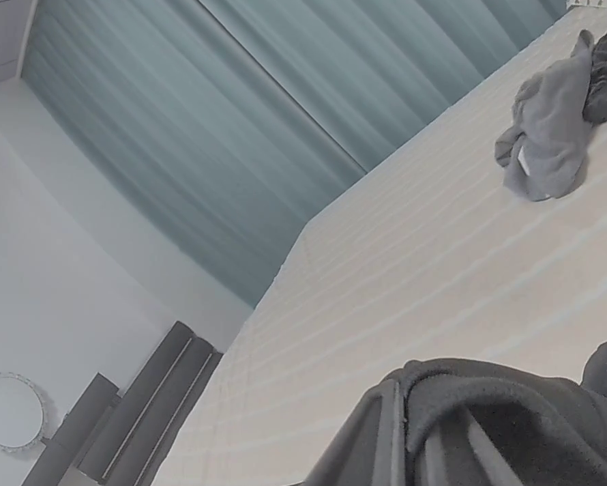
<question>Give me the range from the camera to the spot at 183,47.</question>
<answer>Approx. 1.78 m</answer>
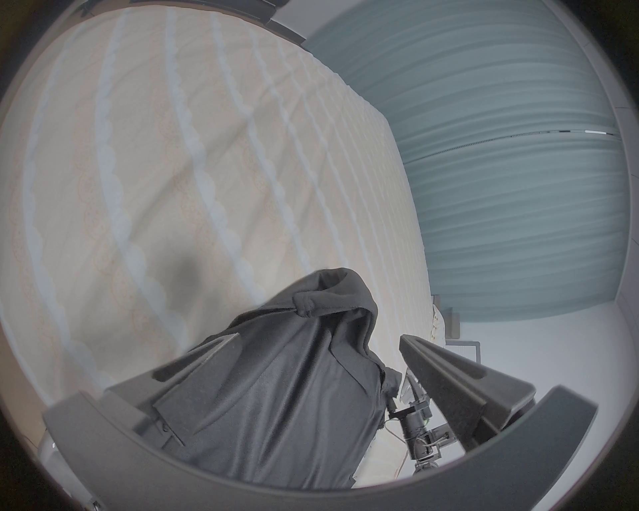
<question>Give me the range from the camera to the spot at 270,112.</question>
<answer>Approx. 0.19 m</answer>
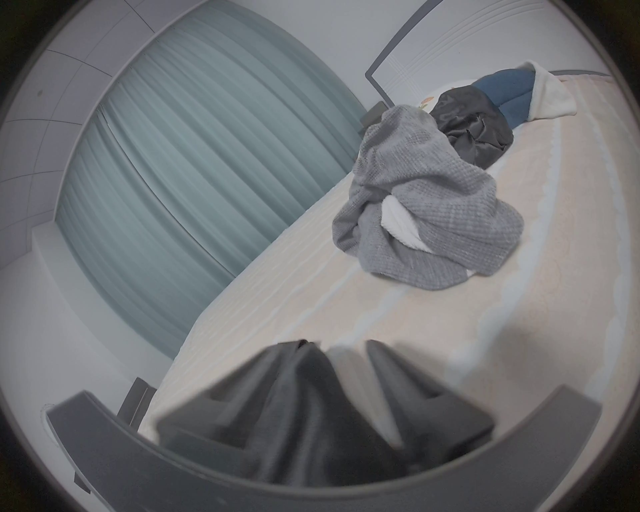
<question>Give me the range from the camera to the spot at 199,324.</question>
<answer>Approx. 0.81 m</answer>
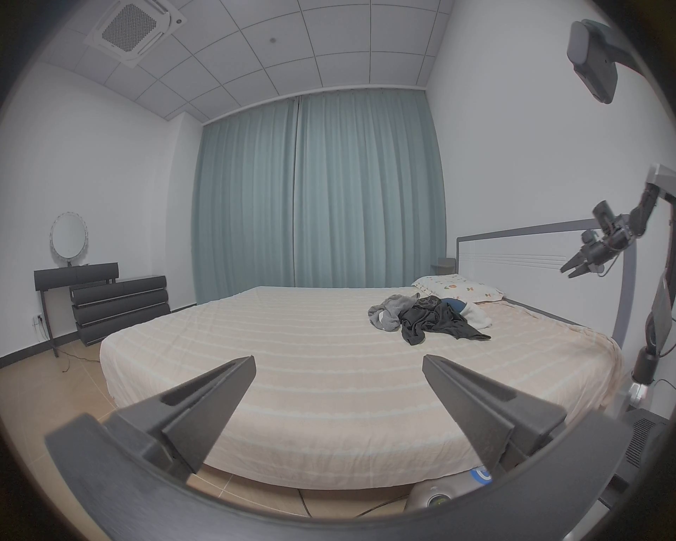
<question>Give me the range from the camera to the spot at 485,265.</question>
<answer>Approx. 1.09 m</answer>
